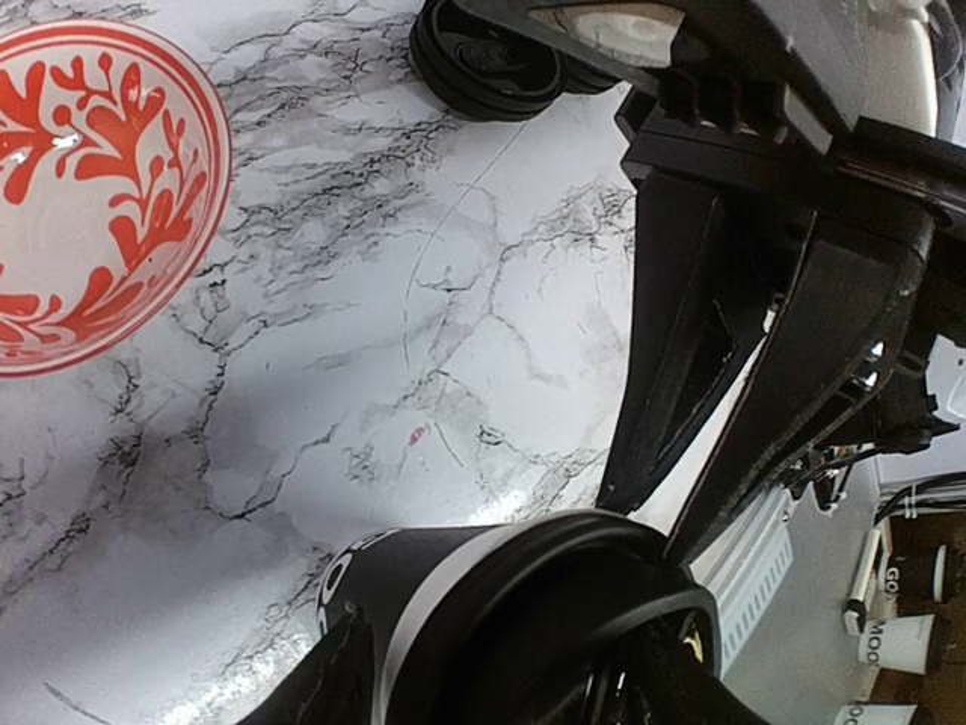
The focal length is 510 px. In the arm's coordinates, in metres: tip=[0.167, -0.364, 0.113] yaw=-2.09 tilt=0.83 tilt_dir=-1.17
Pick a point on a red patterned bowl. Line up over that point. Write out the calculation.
Red patterned bowl: at (115, 136)
Spot straight below the gripper: (497, 638)
Error right in the image ≈ -0.104 m
Error up in the image ≈ 0.144 m
Image right, in the arm's axes = (cos(yaw), sin(yaw)) = (cos(-2.09), sin(-2.09)) = (-0.496, -0.868)
Image up, in the arm's axes = (-sin(yaw), cos(yaw)) = (0.868, -0.496)
Move = error right * image right + error up * image up = -0.104 * (-0.496, -0.868) + 0.144 * (0.868, -0.496) = (0.177, 0.019) m
Goal = tip + move = (0.167, -0.364) + (0.177, 0.019) = (0.344, -0.345) m
Length of the move = sqrt(0.177^2 + 0.019^2) = 0.178 m
Already lined up (within 0.02 m)? 0.178 >= 0.02, so no
